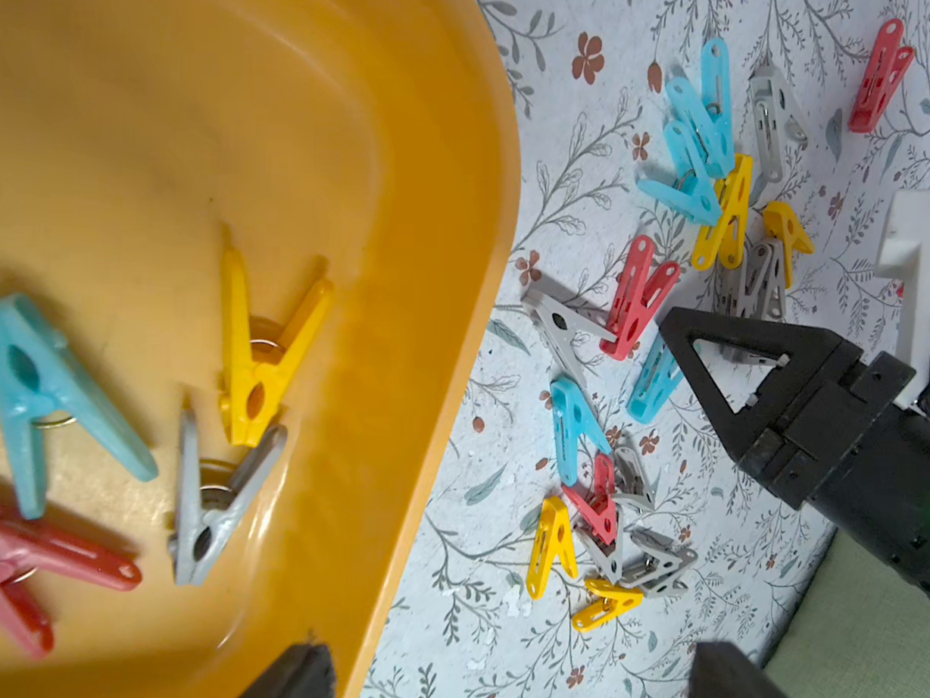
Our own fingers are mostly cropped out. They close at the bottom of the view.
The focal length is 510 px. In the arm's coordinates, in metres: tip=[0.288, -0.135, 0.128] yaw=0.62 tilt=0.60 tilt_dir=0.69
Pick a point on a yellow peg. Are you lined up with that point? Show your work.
Yellow peg: pixel (260, 357)
Where the gripper would land, going straight down: (387, 479)
Offset right in the picture ≈ -0.022 m
Offset up in the picture ≈ 0.026 m
Picture right, in the arm's axes = (cos(yaw), sin(yaw)) = (cos(0.62), sin(0.62)) = (0.814, 0.581)
Picture up, in the arm's axes = (-sin(yaw), cos(yaw)) = (-0.581, 0.814)
Move = offset right * picture right + offset up * picture up = -0.022 * (0.814, 0.581) + 0.026 * (-0.581, 0.814) = (-0.033, 0.008) m
Target = tip + move = (0.288, -0.135) + (-0.033, 0.008) = (0.255, -0.127) m
Distance to move = sqrt((-0.033)^2 + 0.008^2) = 0.034 m
Lined up (within 0.02 m)? 0.034 >= 0.02, so no
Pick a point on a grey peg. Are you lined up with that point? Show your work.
Grey peg: pixel (219, 492)
Where the gripper would land, going straight down: (387, 479)
Offset right in the picture ≈ -0.041 m
Offset up in the picture ≈ -0.013 m
Picture right, in the arm's axes = (cos(yaw), sin(yaw)) = (cos(0.62), sin(0.62)) = (0.814, 0.581)
Picture up, in the arm's axes = (-sin(yaw), cos(yaw)) = (-0.581, 0.814)
Move = offset right * picture right + offset up * picture up = -0.041 * (0.814, 0.581) + (-0.013) * (-0.581, 0.814) = (-0.026, -0.034) m
Target = tip + move = (0.288, -0.135) + (-0.026, -0.034) = (0.262, -0.169) m
Distance to move = sqrt((-0.026)^2 + (-0.034)^2) = 0.043 m
Lined up (within 0.02 m)? 0.043 >= 0.02, so no
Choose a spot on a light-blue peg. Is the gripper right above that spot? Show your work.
Light-blue peg: pixel (45, 395)
Where the gripper would land, going straight down: (387, 479)
Offset right in the picture ≈ -0.072 m
Offset up in the picture ≈ 0.030 m
Picture right, in the arm's axes = (cos(yaw), sin(yaw)) = (cos(0.62), sin(0.62)) = (0.814, 0.581)
Picture up, in the arm's axes = (-sin(yaw), cos(yaw)) = (-0.581, 0.814)
Move = offset right * picture right + offset up * picture up = -0.072 * (0.814, 0.581) + 0.030 * (-0.581, 0.814) = (-0.076, -0.017) m
Target = tip + move = (0.288, -0.135) + (-0.076, -0.017) = (0.212, -0.152) m
Distance to move = sqrt((-0.076)^2 + (-0.017)^2) = 0.078 m
Lined up (within 0.02 m)? 0.078 >= 0.02, so no
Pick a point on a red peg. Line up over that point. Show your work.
Red peg: pixel (4, 554)
Where the gripper would land, going straight down: (387, 479)
Offset right in the picture ≈ -0.092 m
Offset up in the picture ≈ -0.008 m
Picture right, in the arm's axes = (cos(yaw), sin(yaw)) = (cos(0.62), sin(0.62)) = (0.814, 0.581)
Picture up, in the arm's axes = (-sin(yaw), cos(yaw)) = (-0.581, 0.814)
Move = offset right * picture right + offset up * picture up = -0.092 * (0.814, 0.581) + (-0.008) * (-0.581, 0.814) = (-0.070, -0.060) m
Target = tip + move = (0.288, -0.135) + (-0.070, -0.060) = (0.218, -0.195) m
Distance to move = sqrt((-0.070)^2 + (-0.060)^2) = 0.092 m
Lined up to begin with (within 0.02 m)? 0.092 >= 0.02, so no
